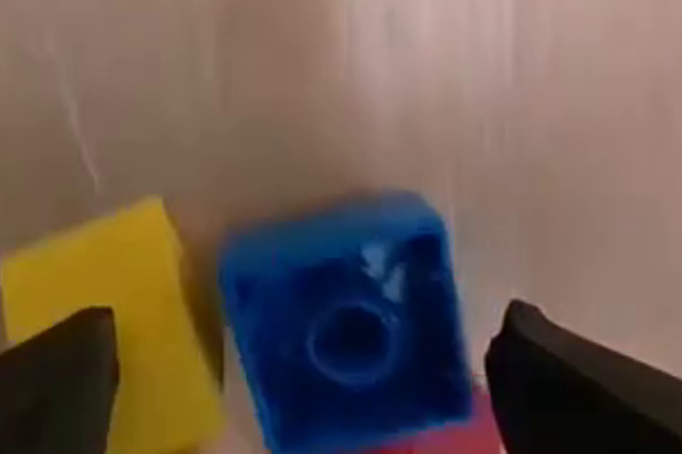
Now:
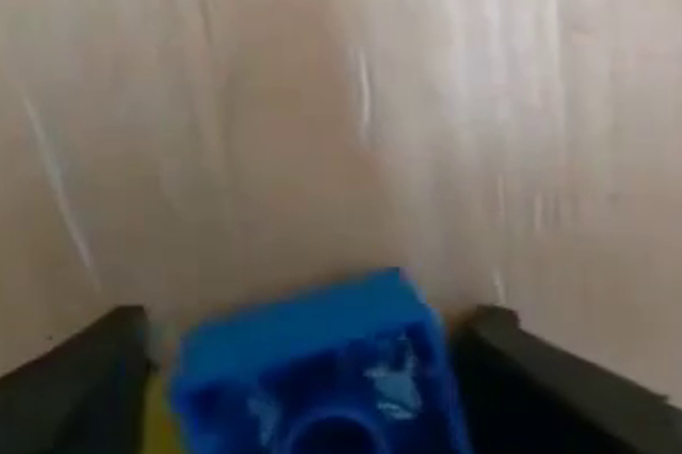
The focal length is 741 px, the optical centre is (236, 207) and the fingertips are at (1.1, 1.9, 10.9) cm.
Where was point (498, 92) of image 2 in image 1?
[459, 38]
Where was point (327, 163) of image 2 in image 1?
[314, 94]
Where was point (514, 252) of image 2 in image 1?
[465, 179]
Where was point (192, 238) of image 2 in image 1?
[192, 153]
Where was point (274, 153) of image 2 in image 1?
[270, 84]
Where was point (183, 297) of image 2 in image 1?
[180, 202]
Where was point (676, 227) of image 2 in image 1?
[598, 159]
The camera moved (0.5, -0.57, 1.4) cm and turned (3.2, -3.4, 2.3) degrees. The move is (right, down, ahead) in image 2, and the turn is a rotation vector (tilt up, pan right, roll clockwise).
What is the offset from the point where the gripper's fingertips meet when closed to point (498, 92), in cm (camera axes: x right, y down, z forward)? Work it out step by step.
Same point in image 1: (459, 38)
Lens distortion: small
Without the rotation = (459, 38) rotated by (-3.2, 3.4, -2.3) degrees = (499, 68)
Disparity in y = 68 − 92 = -24 px
Pixels from centre = 68 − 207 = -139 px
Depth = (focal length × move down − pixels from centre × move ahead) ÷ disparity = (741 × (-0.57) − (-139) × 1.4) ÷ (-24) = (-422.37 − (-194.6)) ÷ (-24) = -227.77 ÷ (-24) = 9.5 cm
Right of the camera = (x − centre x) × depth ÷ focal length = (498 − 236) × 9.5 ÷ 741 = 3.4 cm
Down from the camera = (y − centre y) × depth ÷ focal length = (92 − 207) × 9.5 ÷ 741 = -1.5 cm
From the fingertips = (right, down, depth) − fingertips = (3.4, -1.5, 9.5) − (1.1, 1.9, 10.9) = (2.3, -3.4, -1.4) cm
Between the fingers? no
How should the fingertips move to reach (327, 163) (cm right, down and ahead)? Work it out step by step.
Same point in image 1: (314, 94)
Lens distortion: small
Without the rotation = (314, 94) rotated by (-3.2, 3.4, -2.3) degrees = (354, 131)
Disparity in y = 131 − 163 = -32 px
Pixels from centre = 131 − 207 = -76 px
Depth = (focal length × move down − pixels from centre × move ahead) ÷ disparity = (741 × (-0.57) − (-76) × 1.4) ÷ (-32) = (-422.37 − (-106.4)) ÷ (-32) = -315.97 ÷ (-32) = 9.9 cm
Right of the camera = (x − centre x) × depth ÷ focal length = (327 − 236) × 9.9 ÷ 741 = 1.2 cm
Down from the camera = (y − centre y) × depth ÷ focal length = (163 − 207) × 9.9 ÷ 741 = -0.6 cm
From the fingertips = (right, down, depth) − fingertips = (1.2, -0.6, 9.9) − (1.1, 1.9, 10.9) = (0.1, -2.5, -1.0) cm
Between the fingers? no
